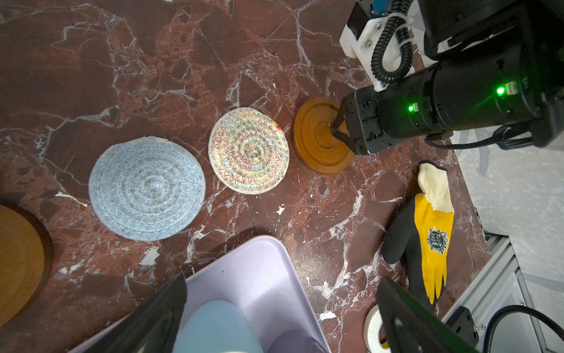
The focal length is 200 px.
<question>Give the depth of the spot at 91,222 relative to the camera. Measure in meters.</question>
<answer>0.200 meters.</answer>
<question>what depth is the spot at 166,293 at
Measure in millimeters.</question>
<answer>80 millimeters.</answer>
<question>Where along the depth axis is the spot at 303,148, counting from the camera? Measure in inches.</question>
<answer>11.0 inches.</answer>
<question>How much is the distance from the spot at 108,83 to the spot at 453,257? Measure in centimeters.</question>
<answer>60.8 centimeters.</answer>
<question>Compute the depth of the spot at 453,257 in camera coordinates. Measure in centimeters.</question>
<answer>39.1 centimeters.</answer>
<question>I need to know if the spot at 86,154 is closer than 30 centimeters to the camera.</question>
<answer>Yes.</answer>
